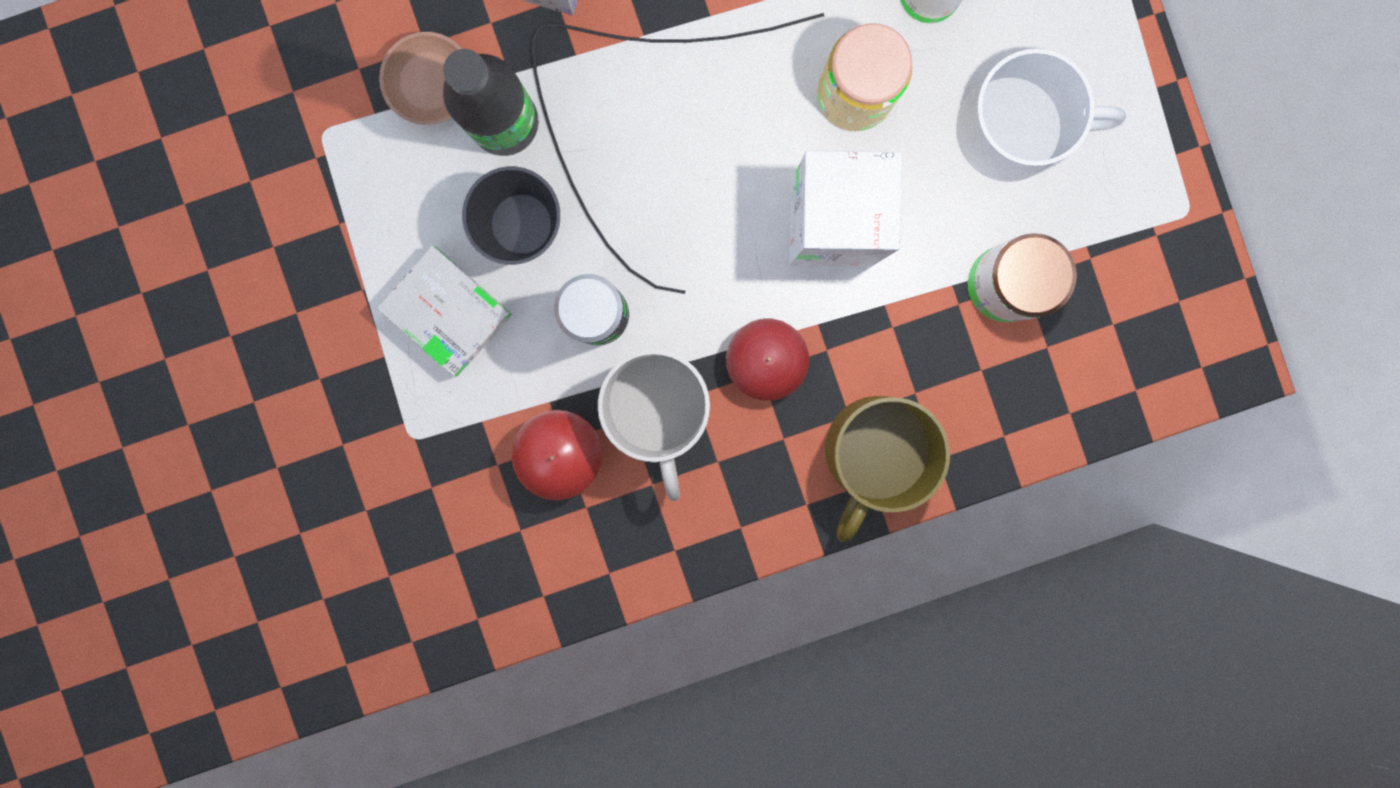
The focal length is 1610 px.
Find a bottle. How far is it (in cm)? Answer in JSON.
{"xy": [489, 102], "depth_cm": 119.8}
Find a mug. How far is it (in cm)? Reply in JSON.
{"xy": [654, 409], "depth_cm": 137.1}
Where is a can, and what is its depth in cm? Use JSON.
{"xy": [591, 310], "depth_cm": 124.0}
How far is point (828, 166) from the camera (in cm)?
118.1
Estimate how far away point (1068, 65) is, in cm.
126.5
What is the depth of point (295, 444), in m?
1.375
